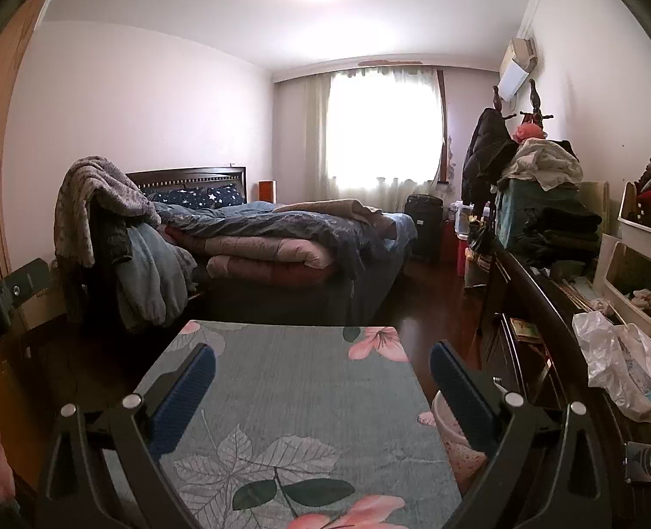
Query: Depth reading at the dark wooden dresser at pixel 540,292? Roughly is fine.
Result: About 0.6 metres.
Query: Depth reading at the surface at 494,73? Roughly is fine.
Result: About 2.2 metres.
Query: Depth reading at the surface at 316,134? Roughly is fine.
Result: About 3.3 metres.
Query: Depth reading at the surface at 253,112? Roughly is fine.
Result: About 3.1 metres.
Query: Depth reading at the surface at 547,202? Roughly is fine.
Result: About 0.8 metres.
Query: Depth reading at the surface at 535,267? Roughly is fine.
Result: About 0.7 metres.
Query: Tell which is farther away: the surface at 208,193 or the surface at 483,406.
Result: The surface at 208,193 is more distant.
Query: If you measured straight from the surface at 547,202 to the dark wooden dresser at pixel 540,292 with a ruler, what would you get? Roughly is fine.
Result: Straight line: 0.5 metres.
